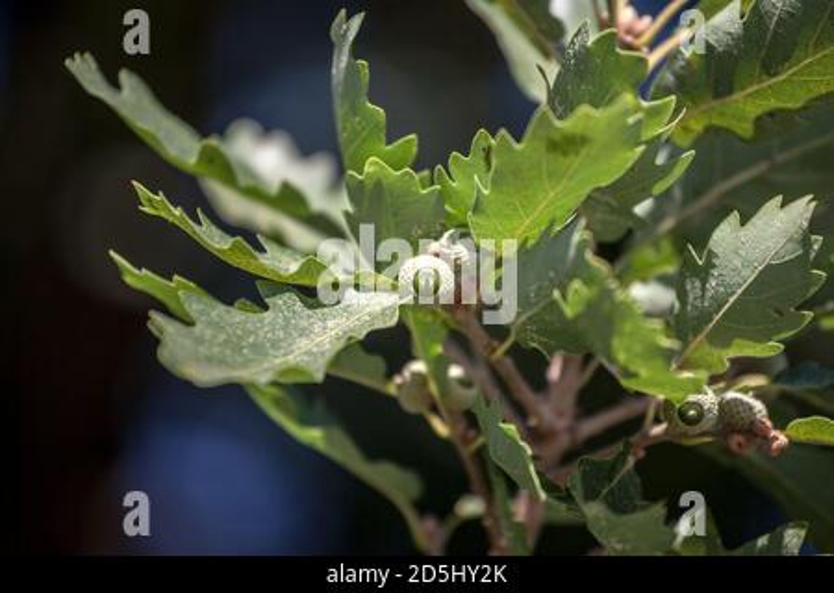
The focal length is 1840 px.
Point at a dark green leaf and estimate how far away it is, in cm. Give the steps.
Position in the image: (747, 286)
Edge pixels: (690, 365), (808, 199)
Size in the image = sqrt((808 - 690)**2 + (365 - 199)**2) = 204 px
Actual size ~ 4.4 cm
Depth = focal length * actual size / size in the image = 1840 * 4.4 / 204 = 39.7 cm
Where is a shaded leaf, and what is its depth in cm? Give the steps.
Position in the image: (184, 139)
Edge pixels: (67, 62), (330, 228)
Size in the image = sqrt((330 - 67)**2 + (228 - 62)**2) = 311 px
Actual size ~ 8.0 cm
Depth = focal length * actual size / size in the image = 1840 * 8.0 / 311 = 47.3 cm
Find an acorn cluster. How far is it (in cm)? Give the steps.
Position in the image: (725, 421)
Edge pixels: (664, 408), (786, 438)
Size in the image = sqrt((786 - 664)**2 + (438 - 408)**2) = 126 px
Actual size ~ 2.7 cm
Depth = focal length * actual size / size in the image = 1840 * 2.7 / 126 = 39.4 cm
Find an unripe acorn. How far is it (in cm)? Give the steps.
Position in the image: (427, 278)
Edge pixels: (401, 267), (453, 290)
Size in the image = sqrt((453 - 401)**2 + (290 - 267)**2) = 57 px
Actual size ~ 1.2 cm
Depth = focal length * actual size / size in the image = 1840 * 1.2 / 57 = 38.7 cm
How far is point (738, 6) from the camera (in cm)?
40.9
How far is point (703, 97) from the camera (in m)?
0.425
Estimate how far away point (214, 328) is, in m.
0.360
